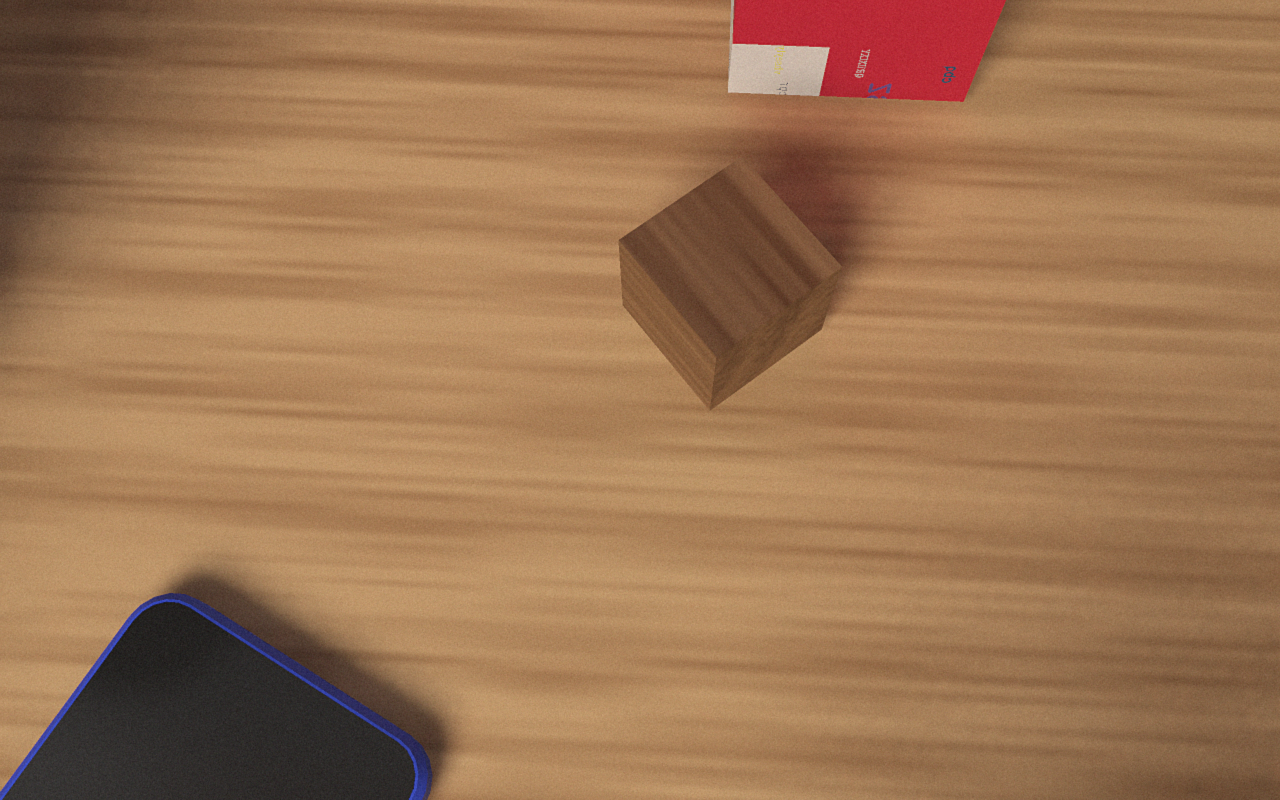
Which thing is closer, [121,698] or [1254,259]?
[121,698]

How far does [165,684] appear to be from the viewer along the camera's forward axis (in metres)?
0.233

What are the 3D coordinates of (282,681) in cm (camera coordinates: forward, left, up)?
(23.3, 6.9, -5.4)

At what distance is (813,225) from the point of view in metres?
0.274

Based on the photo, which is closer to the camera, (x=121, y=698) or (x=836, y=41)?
(x=121, y=698)

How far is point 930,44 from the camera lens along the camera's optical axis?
26.4 cm

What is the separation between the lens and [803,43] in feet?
0.873

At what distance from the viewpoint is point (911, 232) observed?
10.74 inches

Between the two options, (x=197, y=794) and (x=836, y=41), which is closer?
(x=197, y=794)

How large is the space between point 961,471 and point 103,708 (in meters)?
0.177

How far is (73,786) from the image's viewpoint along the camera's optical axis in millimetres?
227

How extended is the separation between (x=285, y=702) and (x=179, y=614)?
0.092 ft

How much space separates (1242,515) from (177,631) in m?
0.216

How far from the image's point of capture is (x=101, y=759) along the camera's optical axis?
0.228m

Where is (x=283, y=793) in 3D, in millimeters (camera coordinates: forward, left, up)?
(226, 67, -73)

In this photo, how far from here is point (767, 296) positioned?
23.4 cm

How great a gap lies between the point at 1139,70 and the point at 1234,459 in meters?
0.096

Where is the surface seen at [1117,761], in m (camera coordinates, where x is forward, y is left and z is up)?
(0.234, -0.092, -0.070)

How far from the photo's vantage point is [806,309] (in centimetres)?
24.4

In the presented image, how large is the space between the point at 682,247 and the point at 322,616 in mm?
104

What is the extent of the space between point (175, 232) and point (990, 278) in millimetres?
184
